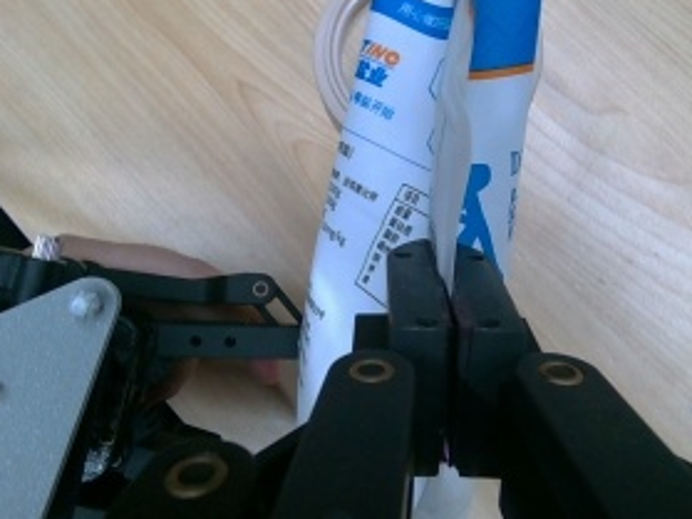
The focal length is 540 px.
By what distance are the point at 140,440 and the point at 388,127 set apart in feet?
0.394

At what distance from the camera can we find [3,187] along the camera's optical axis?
0.310m

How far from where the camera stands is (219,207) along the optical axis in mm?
288

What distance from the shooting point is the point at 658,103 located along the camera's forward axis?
0.851ft

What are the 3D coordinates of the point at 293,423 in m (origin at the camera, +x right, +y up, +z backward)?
(-0.025, -0.081, -0.267)

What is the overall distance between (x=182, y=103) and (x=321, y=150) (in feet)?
0.268

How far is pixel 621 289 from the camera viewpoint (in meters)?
0.250

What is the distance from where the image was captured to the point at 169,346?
166 millimetres

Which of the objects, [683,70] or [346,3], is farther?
[683,70]

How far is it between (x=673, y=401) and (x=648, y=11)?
0.196 meters

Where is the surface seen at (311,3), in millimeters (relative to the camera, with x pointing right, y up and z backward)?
(-18, 138, -295)

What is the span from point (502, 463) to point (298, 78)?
25.2 centimetres

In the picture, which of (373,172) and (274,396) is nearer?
(373,172)

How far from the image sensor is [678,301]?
246 millimetres

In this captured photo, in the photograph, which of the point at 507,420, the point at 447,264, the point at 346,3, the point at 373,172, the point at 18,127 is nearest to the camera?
the point at 507,420

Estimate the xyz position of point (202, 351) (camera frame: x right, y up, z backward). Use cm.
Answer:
(-4.3, -2.8, -16.8)

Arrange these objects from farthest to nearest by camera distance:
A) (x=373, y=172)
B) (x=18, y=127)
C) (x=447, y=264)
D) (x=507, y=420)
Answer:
(x=18, y=127)
(x=373, y=172)
(x=447, y=264)
(x=507, y=420)

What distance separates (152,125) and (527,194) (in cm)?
20.1

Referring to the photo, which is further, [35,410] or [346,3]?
[346,3]

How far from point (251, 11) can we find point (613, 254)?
23.0cm

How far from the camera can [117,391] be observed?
15.7 centimetres

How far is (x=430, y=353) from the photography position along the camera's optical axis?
0.266 feet

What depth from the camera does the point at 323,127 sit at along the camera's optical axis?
11.21 inches
